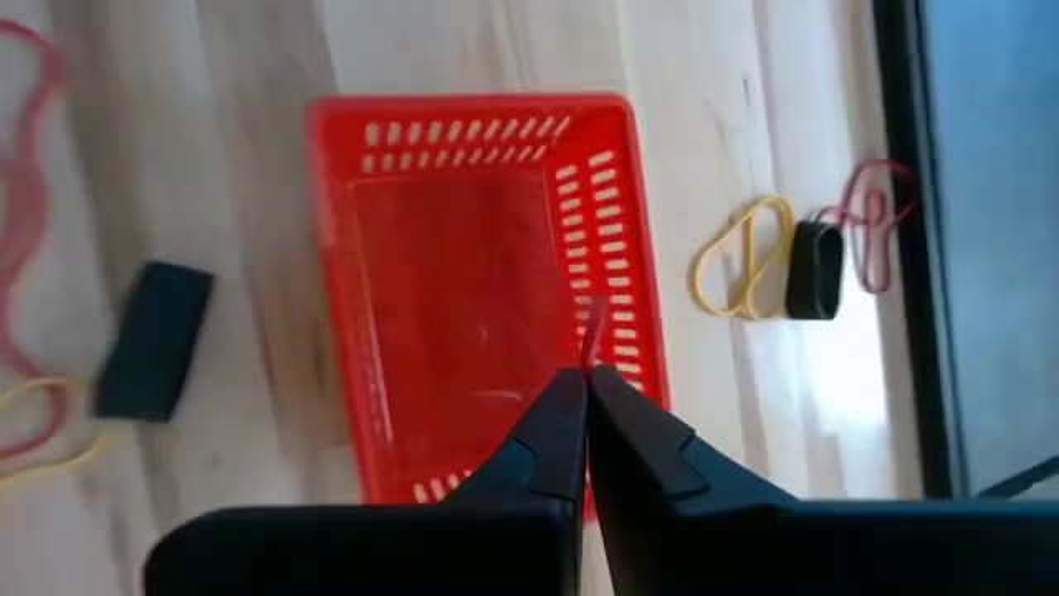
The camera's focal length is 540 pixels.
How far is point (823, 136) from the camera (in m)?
0.313
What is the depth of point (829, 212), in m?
0.315
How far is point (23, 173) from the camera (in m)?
0.175
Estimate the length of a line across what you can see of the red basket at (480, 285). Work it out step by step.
Actual size ≈ 11.3 cm
Opposite edges: (330, 306), (651, 267)
Size in pixels = √((651 - 330)² + (306 - 267)²) = 323 px
